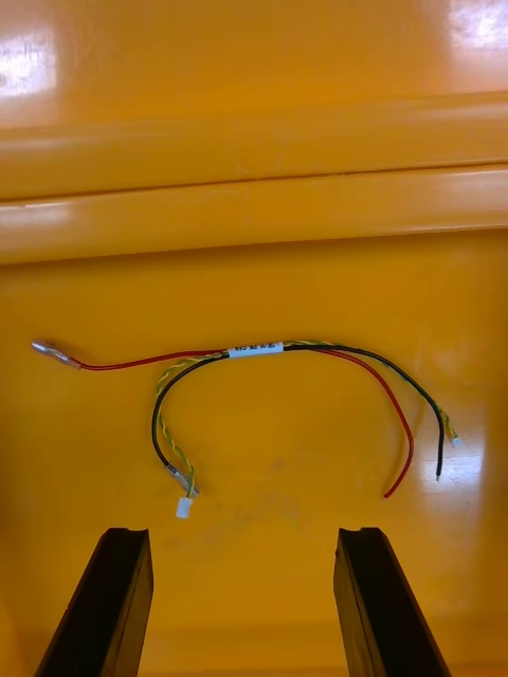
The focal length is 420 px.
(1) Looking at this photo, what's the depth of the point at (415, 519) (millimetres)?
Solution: 218 mm.
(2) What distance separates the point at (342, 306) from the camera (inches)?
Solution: 7 in.
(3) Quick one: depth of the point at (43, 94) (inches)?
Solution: 6 in.
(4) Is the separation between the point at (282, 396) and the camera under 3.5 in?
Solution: No.
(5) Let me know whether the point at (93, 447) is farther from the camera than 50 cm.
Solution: No.
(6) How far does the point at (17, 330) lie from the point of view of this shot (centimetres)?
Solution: 18 cm.
